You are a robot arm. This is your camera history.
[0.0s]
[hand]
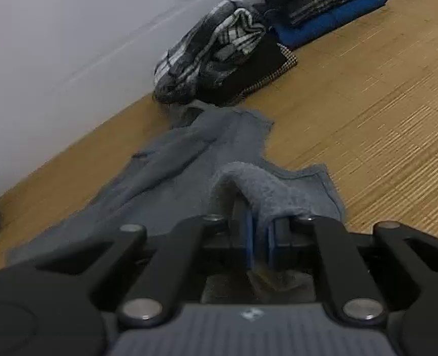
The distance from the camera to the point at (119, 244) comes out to 3.6 inches.
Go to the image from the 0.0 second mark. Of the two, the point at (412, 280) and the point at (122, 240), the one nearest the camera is the point at (412, 280).
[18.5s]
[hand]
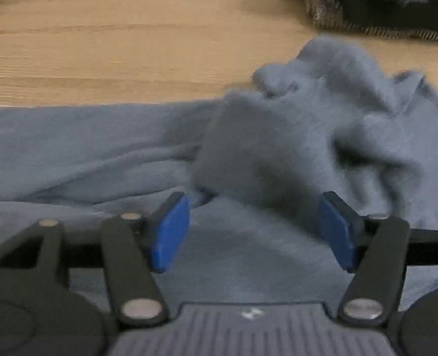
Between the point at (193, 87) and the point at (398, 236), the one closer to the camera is the point at (398, 236).
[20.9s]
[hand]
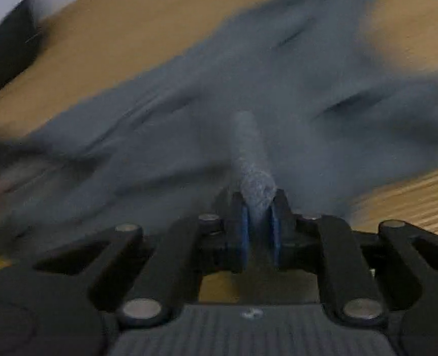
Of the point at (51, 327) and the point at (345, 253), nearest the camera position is the point at (51, 327).
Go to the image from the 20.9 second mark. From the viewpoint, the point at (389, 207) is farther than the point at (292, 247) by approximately 6.4 inches.
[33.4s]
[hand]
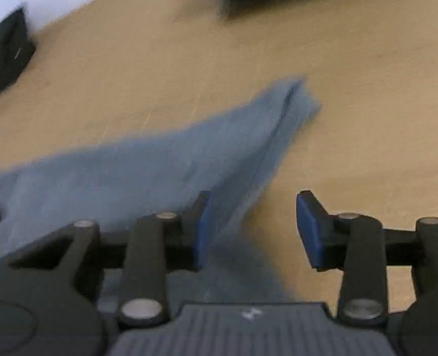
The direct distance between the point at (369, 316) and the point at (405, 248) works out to 1.5 inches.
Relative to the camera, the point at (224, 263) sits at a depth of 10.2 inches.
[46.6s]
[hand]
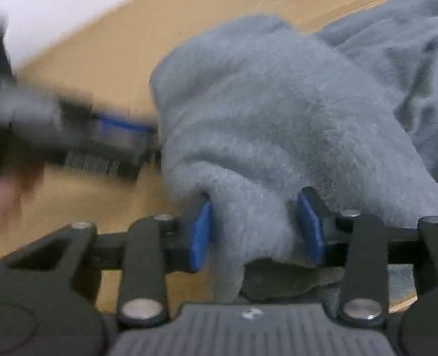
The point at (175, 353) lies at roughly 2.1 inches from the camera.
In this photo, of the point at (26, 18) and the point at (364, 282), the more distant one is the point at (26, 18).
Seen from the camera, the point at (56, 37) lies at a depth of 31.0 inches.
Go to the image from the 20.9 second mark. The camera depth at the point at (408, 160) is 10.6 inches.
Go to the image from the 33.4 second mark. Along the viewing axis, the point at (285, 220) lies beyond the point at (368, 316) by 8.1 inches.
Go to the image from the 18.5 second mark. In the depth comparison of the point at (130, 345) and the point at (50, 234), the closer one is the point at (130, 345).
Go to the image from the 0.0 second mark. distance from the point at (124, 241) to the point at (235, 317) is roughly 1.6 inches
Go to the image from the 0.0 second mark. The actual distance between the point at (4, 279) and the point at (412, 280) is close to 3.3 inches.
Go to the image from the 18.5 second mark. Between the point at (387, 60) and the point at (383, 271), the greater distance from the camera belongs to the point at (387, 60).
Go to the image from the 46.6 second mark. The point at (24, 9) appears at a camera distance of 28.9 inches.
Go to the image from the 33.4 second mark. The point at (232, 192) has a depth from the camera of 11.5 inches.
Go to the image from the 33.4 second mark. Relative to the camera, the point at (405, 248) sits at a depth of 3.5 inches.
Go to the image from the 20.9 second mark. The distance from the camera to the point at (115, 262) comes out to 3.2 inches.
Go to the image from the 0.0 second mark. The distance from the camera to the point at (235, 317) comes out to 2.5 inches.
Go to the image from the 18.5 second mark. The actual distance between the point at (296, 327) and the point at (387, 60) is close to 16.7 inches.
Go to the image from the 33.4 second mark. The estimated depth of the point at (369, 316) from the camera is 2.3 inches.
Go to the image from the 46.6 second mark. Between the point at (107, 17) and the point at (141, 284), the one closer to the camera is the point at (141, 284).
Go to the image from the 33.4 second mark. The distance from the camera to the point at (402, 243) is 3.5 inches.
